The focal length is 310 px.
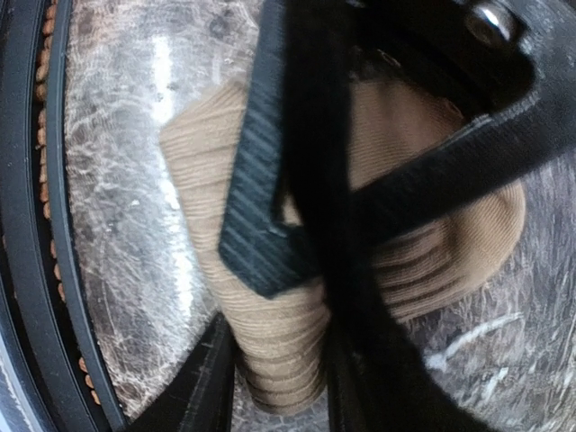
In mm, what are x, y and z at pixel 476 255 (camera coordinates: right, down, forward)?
(65, 13, 87)

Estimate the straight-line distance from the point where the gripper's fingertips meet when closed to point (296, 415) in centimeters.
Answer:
5.6

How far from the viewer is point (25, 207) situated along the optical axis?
94 millimetres

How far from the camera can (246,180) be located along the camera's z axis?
0.181 feet

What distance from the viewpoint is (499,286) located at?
0.105 meters

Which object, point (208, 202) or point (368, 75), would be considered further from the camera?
point (368, 75)

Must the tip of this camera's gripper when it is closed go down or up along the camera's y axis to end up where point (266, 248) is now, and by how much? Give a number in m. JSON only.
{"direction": "up", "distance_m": 0.024}

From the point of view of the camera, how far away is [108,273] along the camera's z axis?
0.320ft

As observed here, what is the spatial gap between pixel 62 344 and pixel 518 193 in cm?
17.9

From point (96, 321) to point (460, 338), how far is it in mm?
145

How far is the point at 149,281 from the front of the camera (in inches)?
3.88

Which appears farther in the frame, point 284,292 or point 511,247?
point 511,247

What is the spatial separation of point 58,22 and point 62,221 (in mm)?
83

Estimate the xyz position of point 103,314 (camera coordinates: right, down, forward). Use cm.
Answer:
(-6.5, 3.7, 9.9)

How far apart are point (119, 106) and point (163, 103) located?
17 millimetres

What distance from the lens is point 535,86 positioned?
0.029 m

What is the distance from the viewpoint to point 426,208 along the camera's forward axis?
0.044 meters

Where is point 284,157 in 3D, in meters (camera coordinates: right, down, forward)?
(0.001, -0.010, 0.052)

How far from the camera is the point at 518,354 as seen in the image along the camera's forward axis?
10.9 centimetres

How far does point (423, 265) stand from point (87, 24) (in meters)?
0.152

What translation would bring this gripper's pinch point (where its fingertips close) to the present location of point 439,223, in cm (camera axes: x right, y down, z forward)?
(5.1, -2.8, 1.0)

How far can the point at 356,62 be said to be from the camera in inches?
3.72

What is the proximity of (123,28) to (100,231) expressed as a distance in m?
0.076

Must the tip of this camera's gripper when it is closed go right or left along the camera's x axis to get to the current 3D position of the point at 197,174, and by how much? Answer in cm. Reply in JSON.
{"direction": "left", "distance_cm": 1.8}
